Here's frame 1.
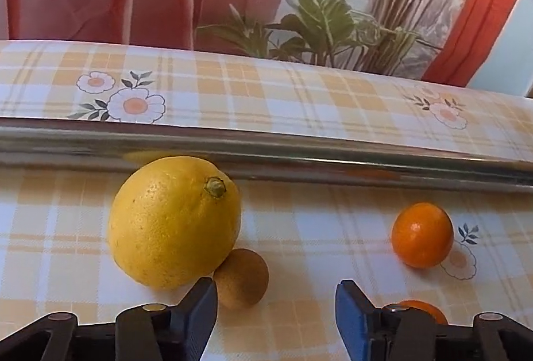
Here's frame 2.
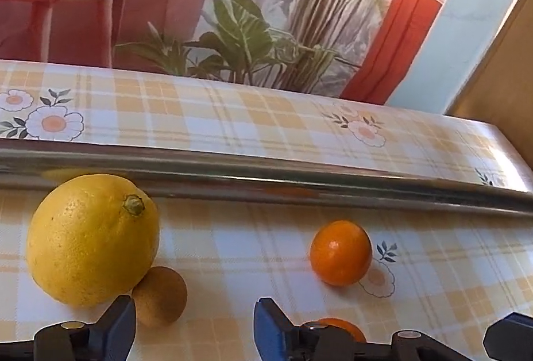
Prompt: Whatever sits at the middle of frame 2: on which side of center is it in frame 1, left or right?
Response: right

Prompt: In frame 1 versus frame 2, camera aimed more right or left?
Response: left

